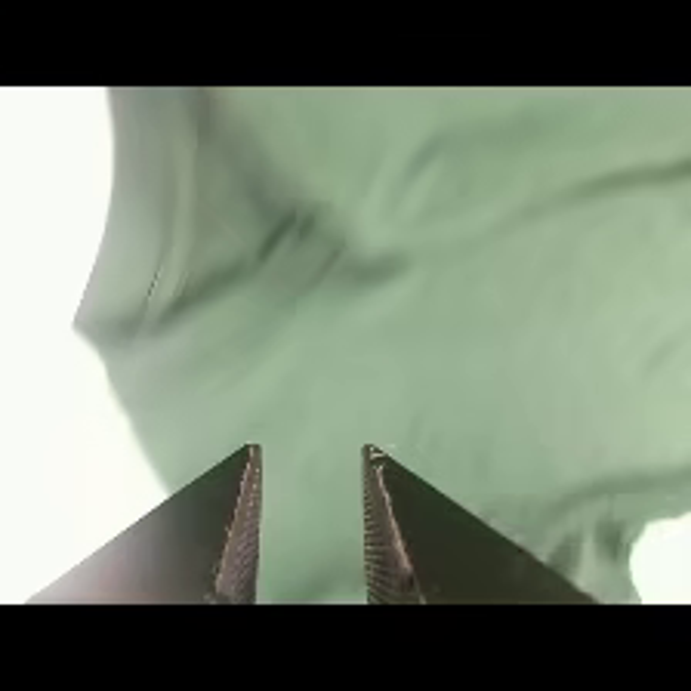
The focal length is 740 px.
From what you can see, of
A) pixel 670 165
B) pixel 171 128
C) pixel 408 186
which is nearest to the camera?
pixel 171 128

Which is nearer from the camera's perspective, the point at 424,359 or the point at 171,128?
the point at 171,128

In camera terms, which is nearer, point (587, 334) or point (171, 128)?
point (171, 128)

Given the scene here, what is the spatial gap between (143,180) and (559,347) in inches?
8.28

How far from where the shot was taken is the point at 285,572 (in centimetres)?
33.6

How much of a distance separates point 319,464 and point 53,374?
0.119 metres

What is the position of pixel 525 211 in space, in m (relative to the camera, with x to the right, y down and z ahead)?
(0.083, -0.059, 0.300)

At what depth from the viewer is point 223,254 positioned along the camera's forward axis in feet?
0.826

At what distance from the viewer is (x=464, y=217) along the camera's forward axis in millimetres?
288

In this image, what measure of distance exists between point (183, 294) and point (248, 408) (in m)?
0.056

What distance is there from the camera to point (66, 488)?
10.49 inches

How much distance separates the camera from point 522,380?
34.7 cm

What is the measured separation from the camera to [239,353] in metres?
0.273

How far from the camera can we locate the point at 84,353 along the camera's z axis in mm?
246

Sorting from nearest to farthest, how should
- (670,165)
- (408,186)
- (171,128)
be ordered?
(171,128) → (408,186) → (670,165)

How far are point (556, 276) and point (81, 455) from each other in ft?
0.690

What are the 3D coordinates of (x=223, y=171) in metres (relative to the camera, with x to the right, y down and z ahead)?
(-0.032, -0.060, 0.239)

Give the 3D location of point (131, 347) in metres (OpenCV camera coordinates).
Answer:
(-0.065, -0.003, 0.253)

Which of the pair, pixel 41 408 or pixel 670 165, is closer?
pixel 41 408

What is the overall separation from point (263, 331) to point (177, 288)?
38 mm

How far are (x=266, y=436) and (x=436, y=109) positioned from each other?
139 millimetres

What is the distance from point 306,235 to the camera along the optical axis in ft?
0.860

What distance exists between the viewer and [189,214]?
24.0 cm
